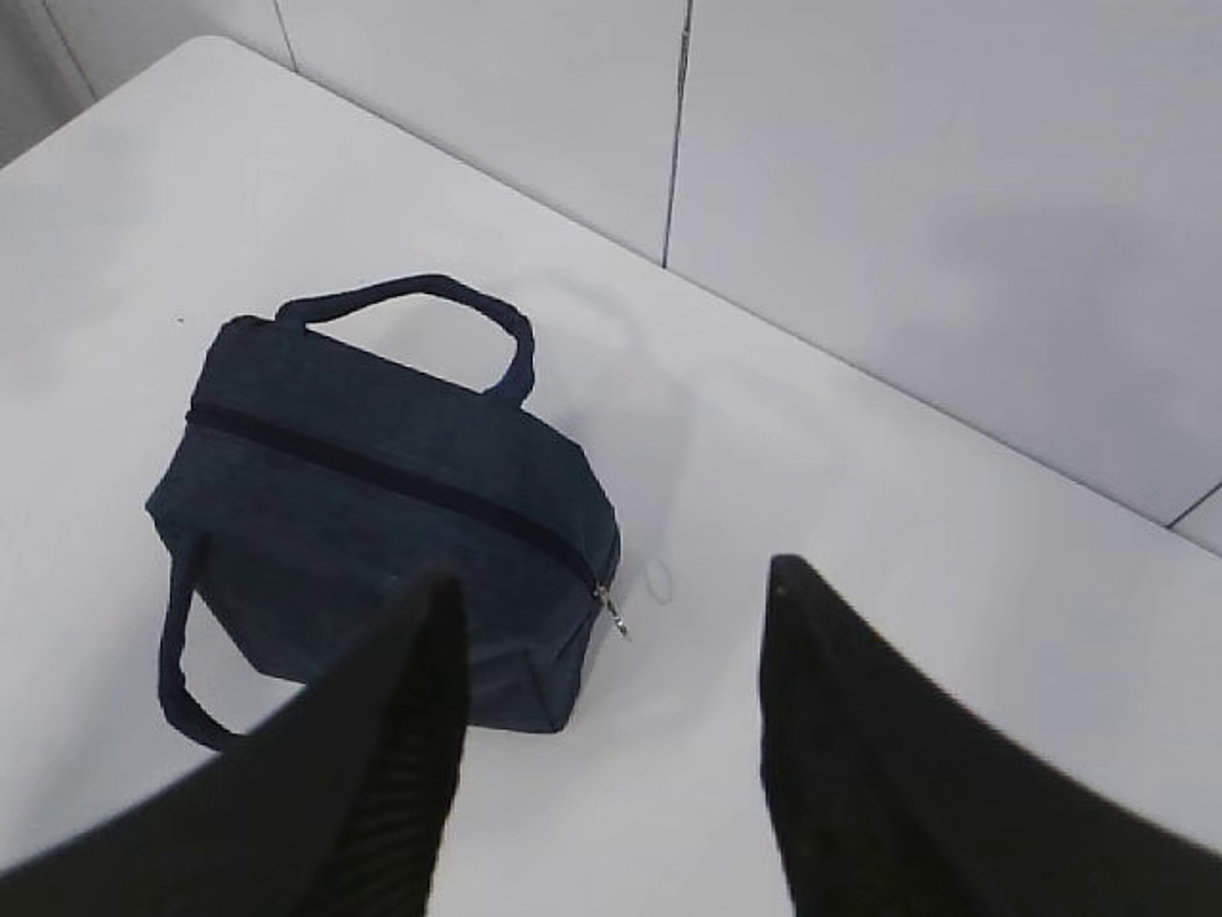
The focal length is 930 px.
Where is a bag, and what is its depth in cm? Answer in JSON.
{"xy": [333, 472], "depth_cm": 43.7}
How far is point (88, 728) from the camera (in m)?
0.56
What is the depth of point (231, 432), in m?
0.45
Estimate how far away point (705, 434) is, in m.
0.68
